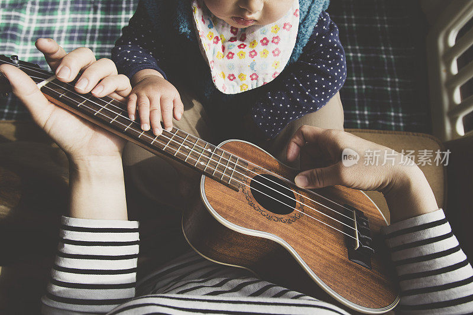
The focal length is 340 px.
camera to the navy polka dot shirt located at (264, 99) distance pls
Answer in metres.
0.418 metres
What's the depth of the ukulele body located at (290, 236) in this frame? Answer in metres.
0.341 metres
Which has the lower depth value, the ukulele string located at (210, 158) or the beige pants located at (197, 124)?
the ukulele string
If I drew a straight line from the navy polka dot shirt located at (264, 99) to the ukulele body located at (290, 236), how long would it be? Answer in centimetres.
16.8 centimetres
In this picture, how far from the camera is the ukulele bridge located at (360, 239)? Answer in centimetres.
34.8 centimetres
